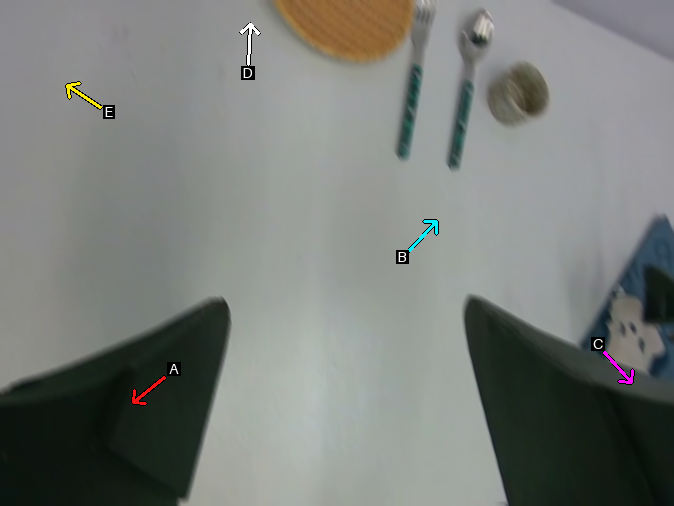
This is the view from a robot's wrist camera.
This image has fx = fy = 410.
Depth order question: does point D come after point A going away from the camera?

yes

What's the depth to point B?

49.5 centimetres

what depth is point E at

35.4 centimetres

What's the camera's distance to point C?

7.3 centimetres

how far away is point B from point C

43.1 centimetres

